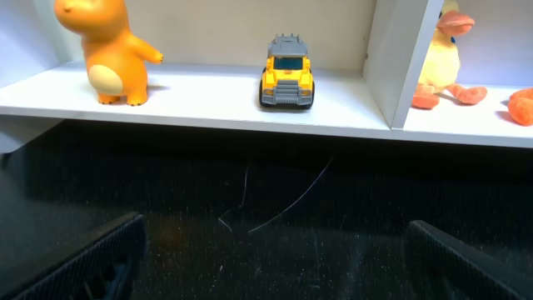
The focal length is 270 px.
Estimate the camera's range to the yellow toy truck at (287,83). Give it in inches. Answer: Roughly 11.4 in from the viewpoint.
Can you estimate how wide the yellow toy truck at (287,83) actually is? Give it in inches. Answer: Approximately 2.1 in.
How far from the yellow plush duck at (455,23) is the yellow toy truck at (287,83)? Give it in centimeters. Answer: Somewhere around 20.1 cm.
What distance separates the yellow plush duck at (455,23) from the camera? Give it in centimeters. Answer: About 29.7 cm.
